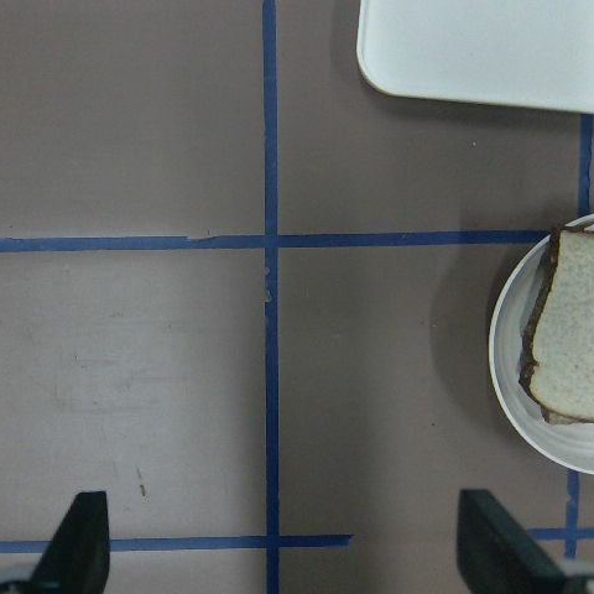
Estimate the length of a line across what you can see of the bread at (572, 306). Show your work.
Real size ≈ 14.5 cm
Edge pixels: (572, 228), (572, 421)
Apparent size = 421 − 228 = 193 px
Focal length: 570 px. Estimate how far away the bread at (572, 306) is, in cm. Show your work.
Distance = focal length × real size / apparent size = 570 × 14.5 / 193 = 42.8 cm
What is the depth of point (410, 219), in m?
0.442
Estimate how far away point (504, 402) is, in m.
0.422
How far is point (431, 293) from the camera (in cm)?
44.7
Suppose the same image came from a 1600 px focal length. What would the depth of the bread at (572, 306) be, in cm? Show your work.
Distance = focal length × real size / apparent size = 1600 × 14.5 / 193 = 120.2 cm
